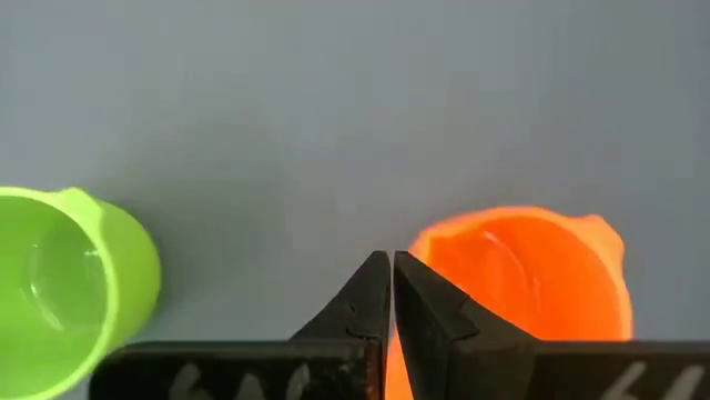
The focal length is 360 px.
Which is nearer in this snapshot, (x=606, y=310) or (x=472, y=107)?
(x=606, y=310)

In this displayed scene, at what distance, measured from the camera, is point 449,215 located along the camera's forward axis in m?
0.192

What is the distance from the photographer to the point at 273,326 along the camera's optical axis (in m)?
0.196

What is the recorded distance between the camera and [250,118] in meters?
0.181

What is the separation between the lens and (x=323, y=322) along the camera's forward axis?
0.064 m

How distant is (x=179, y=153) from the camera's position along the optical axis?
0.594ft

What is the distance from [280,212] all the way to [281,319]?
5.8cm

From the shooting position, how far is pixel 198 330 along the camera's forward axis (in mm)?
195

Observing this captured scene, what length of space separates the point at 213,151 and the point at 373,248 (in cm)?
9.7

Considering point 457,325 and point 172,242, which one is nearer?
point 457,325

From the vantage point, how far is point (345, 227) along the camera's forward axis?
0.195 m

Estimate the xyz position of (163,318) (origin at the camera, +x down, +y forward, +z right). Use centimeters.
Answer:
(6.2, 19.2, -10.5)

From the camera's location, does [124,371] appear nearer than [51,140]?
Yes

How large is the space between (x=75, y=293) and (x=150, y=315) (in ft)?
0.119

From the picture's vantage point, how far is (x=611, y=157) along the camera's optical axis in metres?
0.196

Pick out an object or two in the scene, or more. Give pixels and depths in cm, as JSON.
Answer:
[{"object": "green cup", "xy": [56, 290], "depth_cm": 17.9}]

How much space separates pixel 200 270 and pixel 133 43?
11.9 cm

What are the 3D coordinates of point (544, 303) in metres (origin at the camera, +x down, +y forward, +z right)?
(0.049, 0.176, 0.092)
